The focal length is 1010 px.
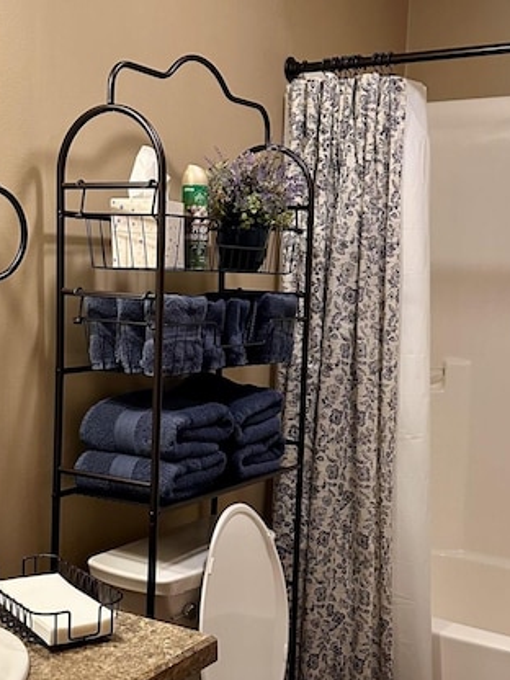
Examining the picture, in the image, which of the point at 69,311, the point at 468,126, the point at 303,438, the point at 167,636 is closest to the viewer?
the point at 167,636

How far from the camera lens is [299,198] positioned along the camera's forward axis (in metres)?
2.77

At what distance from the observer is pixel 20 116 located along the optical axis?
201 cm

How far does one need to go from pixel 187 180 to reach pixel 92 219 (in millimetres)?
243

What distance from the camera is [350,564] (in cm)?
275

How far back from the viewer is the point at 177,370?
203 cm

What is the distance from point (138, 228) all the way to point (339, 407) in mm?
927

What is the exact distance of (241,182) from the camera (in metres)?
2.26

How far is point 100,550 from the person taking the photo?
7.45 feet

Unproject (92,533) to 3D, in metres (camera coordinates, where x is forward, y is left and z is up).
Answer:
(2.24, 0.36, -0.43)

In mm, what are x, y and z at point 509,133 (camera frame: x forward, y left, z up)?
(3415, -854, 694)

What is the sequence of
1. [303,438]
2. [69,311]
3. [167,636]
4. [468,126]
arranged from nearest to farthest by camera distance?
1. [167,636]
2. [69,311]
3. [303,438]
4. [468,126]

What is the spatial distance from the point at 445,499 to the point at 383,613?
88cm

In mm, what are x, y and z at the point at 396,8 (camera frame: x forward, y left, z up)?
(3611, -502, 1175)

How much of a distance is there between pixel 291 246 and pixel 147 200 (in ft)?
2.62

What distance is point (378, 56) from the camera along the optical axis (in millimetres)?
2719

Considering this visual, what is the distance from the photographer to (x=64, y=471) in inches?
81.5

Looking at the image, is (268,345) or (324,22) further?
(324,22)

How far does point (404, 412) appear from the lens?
266 centimetres

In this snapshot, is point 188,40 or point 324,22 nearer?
point 188,40

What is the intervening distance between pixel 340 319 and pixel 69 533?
97 cm

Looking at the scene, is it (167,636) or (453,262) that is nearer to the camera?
(167,636)

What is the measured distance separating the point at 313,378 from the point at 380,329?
0.23m
